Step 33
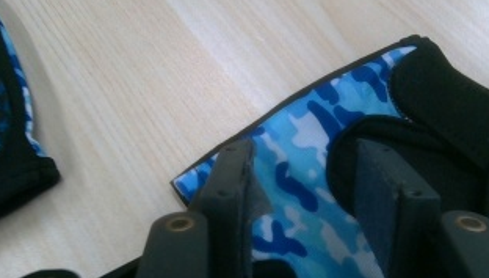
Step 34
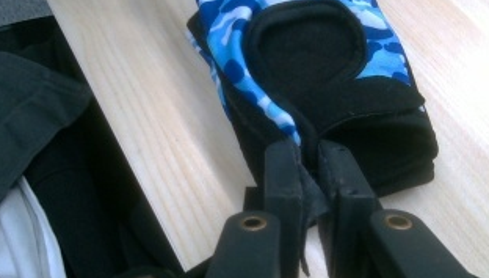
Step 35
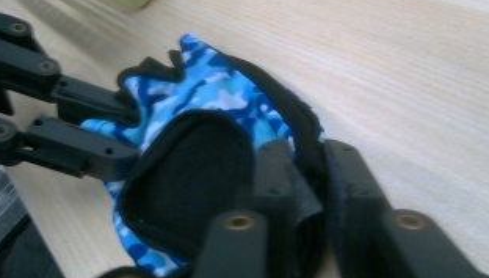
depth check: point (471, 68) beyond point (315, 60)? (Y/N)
N

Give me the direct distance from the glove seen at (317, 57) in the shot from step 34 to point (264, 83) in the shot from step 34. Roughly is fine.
1 in

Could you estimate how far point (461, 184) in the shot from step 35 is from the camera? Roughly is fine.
4 in

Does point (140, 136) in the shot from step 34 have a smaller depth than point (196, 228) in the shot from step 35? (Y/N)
N

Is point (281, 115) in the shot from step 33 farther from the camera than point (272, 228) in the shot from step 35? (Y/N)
Y

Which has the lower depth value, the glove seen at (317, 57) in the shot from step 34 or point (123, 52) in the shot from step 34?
The glove seen at (317, 57) in the shot from step 34

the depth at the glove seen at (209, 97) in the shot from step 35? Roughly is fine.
5 in

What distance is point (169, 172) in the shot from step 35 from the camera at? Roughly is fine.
5 in

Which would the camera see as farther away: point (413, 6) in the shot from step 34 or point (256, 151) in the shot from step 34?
Point (413, 6) in the shot from step 34

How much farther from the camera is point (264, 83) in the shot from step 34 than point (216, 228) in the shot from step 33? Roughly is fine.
2 in

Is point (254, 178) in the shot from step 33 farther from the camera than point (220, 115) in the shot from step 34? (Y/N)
N

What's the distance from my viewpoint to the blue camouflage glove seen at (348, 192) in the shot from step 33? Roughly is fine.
4 in

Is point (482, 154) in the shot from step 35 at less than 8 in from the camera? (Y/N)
Y

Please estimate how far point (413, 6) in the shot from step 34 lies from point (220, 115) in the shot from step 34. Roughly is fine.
5 in

